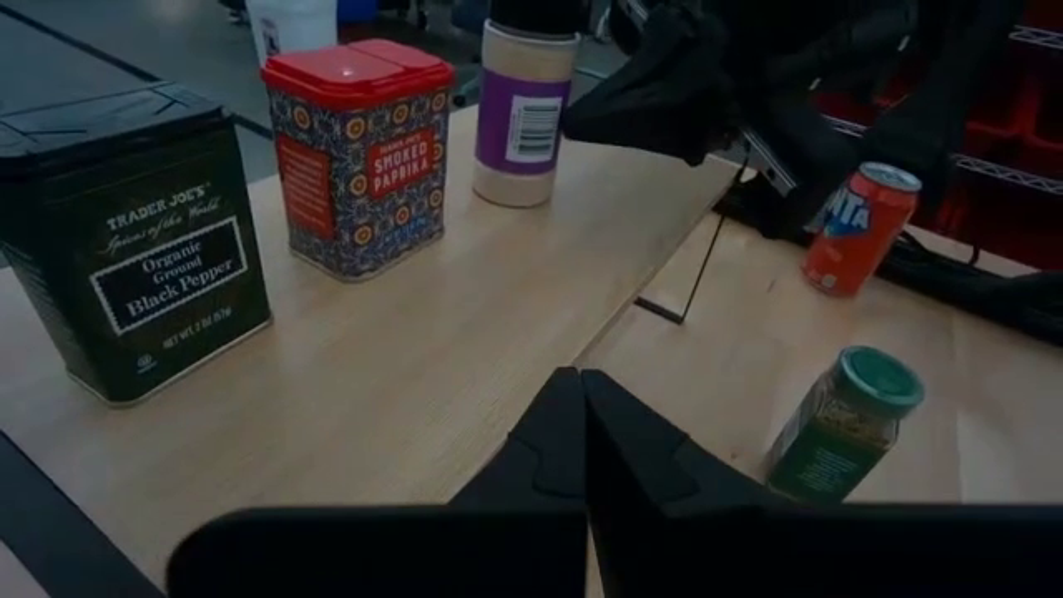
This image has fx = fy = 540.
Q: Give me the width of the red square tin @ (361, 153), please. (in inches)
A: My estimate is 2.7 in.
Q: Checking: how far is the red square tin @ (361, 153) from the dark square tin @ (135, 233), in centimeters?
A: About 7.9 cm.
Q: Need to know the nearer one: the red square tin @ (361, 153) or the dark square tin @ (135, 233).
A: The dark square tin is closest.
